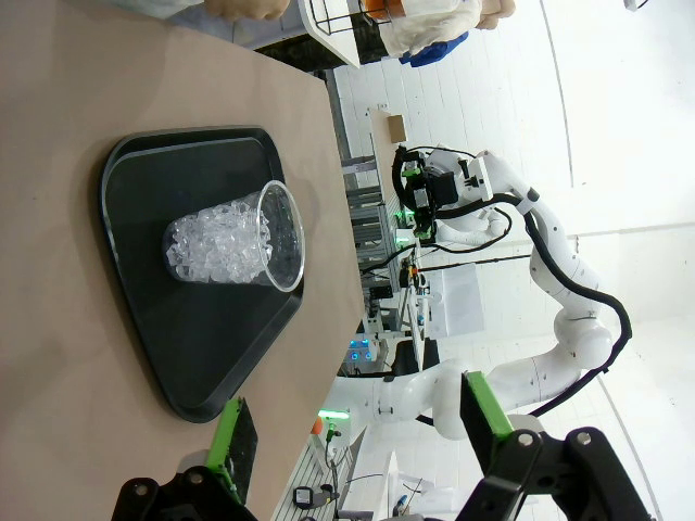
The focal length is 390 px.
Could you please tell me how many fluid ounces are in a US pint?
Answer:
16 US fluid ounces
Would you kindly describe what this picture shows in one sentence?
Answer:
A clear plastic cup filled with ice-like pieces sits on a black tray on a table, with a white robot arm in the background and green-tipped gripper fingers at the edge of the view.
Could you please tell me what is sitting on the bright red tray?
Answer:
The tray is black, not red; it holds a clear cup of ice-like pieces.
How far off is the spot at (264, 363) from whoever took this picture?
Answer:
19.3 in.
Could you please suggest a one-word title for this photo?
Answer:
Robotics
